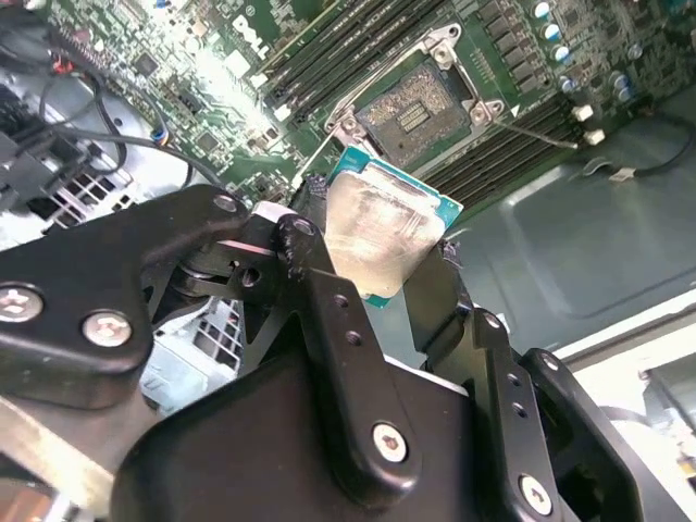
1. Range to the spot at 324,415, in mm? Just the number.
67
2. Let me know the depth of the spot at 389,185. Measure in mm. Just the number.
138
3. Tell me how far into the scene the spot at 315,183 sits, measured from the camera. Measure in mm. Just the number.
137
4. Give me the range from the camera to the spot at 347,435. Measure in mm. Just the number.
60
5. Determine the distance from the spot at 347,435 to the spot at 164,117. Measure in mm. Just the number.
284
